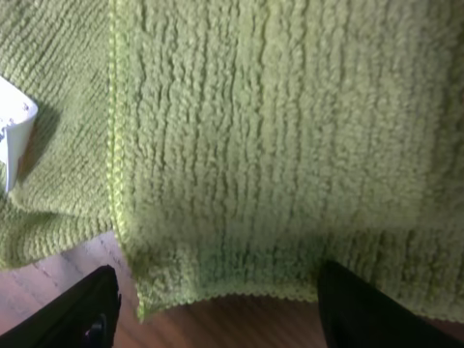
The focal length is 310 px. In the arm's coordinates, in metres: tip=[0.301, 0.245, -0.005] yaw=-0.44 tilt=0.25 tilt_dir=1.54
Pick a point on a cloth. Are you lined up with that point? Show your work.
Cloth: at (284, 135)
Where the gripper would land: (211, 283)
Offset right in the image ≈ 0.019 m
Offset up in the image ≈ 0.047 m
Image right, in the arm's axes = (cos(yaw), sin(yaw)) = (cos(-0.44), sin(-0.44)) = (0.905, -0.426)
Image up, in the arm's axes = (-sin(yaw), cos(yaw)) = (0.426, 0.905)
Move = offset right × image right + offset up × image up = 0.019 × (0.905, -0.426) + 0.047 × (0.426, 0.905) = (0.037, 0.034) m
New position = tip + move = (0.301, 0.245) + (0.037, 0.034) = (0.338, 0.279) m
Distance to move = √(0.037² + 0.034²) = 0.050 m
Lined up (within 0.02 m)? 0.050 ≥ 0.02, so no
